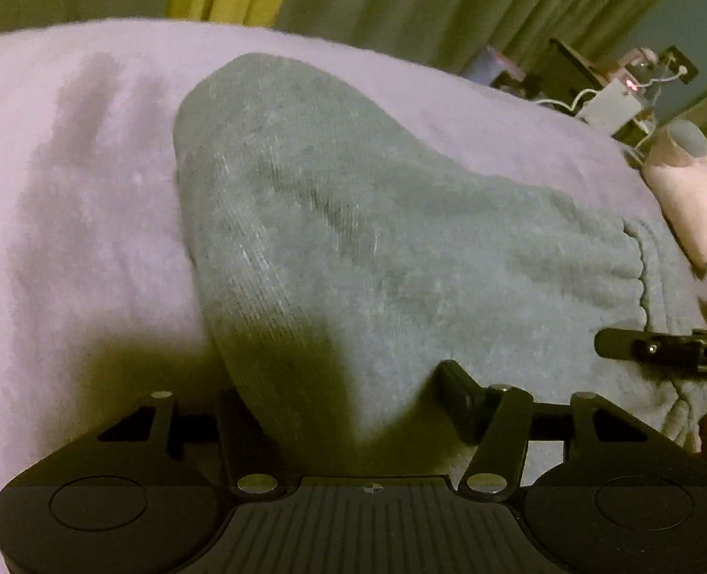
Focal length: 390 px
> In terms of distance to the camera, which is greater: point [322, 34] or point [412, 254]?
point [322, 34]
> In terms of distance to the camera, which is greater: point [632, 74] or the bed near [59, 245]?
point [632, 74]
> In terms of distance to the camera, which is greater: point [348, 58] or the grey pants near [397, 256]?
point [348, 58]
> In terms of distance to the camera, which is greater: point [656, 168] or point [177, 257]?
point [656, 168]
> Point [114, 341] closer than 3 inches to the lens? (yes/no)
no
